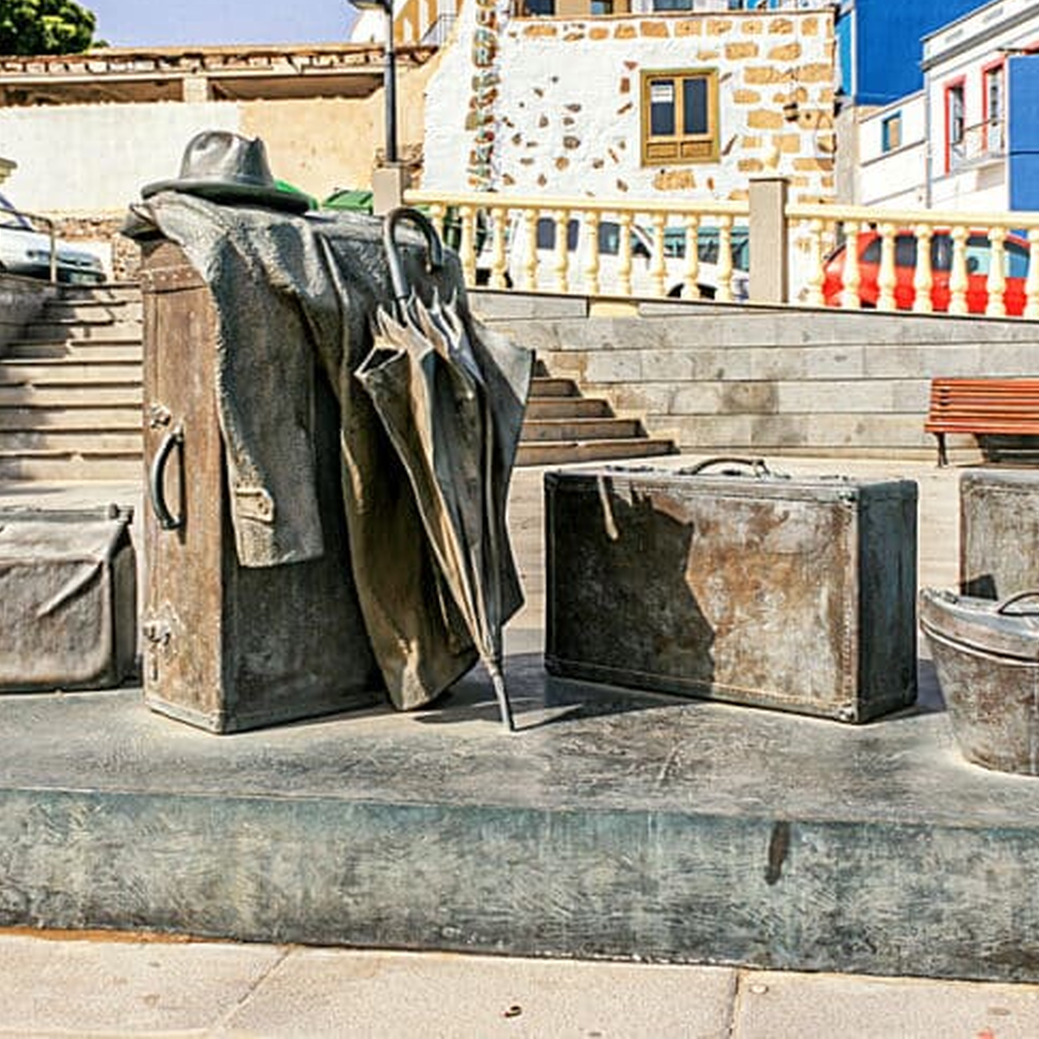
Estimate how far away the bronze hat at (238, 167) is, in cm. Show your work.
Edges: (143, 186), (315, 203)
Actual span ≈ 40.8 cm
Apparent span = sqrt((315 - 143)^2 + (203 - 186)^2) = 173 px
Focal length ≈ 1530 px
Depth = focal length * actual span / apparent span = 1530 * 40.8 / 173 = 360.8 cm
